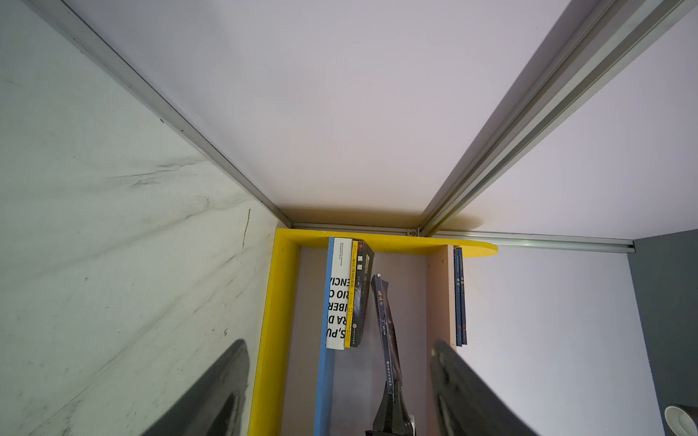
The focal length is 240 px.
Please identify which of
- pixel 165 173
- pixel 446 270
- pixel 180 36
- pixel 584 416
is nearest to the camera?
pixel 180 36

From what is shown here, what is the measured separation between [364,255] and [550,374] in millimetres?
586

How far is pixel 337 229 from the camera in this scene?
2.512ft

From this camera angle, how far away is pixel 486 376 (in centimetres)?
65.3

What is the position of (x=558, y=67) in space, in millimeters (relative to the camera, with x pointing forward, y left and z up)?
(197, -174, 110)

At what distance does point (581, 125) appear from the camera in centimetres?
26.9

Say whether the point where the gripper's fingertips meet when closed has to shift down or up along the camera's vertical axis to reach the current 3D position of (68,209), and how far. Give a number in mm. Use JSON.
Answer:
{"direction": "up", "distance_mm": 54}

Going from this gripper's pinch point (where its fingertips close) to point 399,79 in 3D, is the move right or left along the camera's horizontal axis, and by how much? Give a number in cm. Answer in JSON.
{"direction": "right", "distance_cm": 5.6}

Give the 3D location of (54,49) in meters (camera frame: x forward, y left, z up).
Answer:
(0.170, 0.199, 0.106)

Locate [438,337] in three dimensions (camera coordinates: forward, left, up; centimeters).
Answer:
(57.2, -22.5, -27.0)

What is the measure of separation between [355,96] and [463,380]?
24.9cm

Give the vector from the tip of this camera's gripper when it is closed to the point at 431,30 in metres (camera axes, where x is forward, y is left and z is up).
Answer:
(0.095, -0.070, 0.183)

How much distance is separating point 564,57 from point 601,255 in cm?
79.0

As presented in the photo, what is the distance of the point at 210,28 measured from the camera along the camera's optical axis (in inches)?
8.06

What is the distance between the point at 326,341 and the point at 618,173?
552 millimetres

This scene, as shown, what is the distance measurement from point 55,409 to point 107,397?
0.133ft

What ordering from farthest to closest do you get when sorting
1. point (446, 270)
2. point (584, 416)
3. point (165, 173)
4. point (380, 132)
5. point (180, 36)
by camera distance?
point (584, 416) → point (446, 270) → point (380, 132) → point (165, 173) → point (180, 36)

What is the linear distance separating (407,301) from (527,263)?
0.360 metres

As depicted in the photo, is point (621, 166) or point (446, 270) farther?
point (446, 270)

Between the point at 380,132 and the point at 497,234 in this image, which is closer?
the point at 380,132

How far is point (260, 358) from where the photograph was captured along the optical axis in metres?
0.523

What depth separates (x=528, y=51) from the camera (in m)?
0.199

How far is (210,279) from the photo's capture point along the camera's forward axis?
35.0 centimetres

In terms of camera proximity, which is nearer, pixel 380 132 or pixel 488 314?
pixel 380 132

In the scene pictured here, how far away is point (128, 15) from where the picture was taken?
20.0cm

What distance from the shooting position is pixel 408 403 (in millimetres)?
648

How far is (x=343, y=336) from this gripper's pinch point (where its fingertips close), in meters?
0.458
